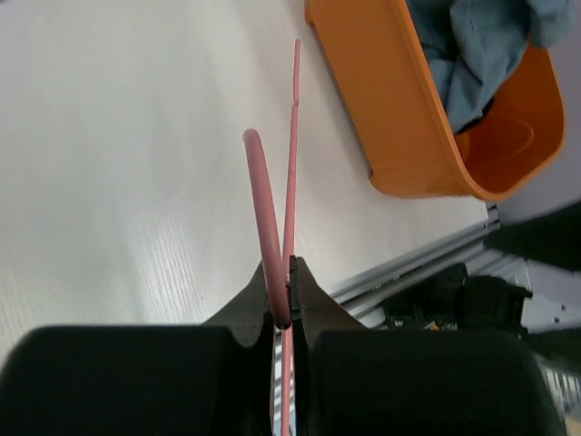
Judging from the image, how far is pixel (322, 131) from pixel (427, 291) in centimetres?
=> 30.1
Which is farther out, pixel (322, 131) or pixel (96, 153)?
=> pixel (322, 131)
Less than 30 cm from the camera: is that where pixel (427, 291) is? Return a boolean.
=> False
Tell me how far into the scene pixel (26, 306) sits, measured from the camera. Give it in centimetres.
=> 32.3
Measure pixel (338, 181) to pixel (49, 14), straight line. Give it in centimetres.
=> 37.7
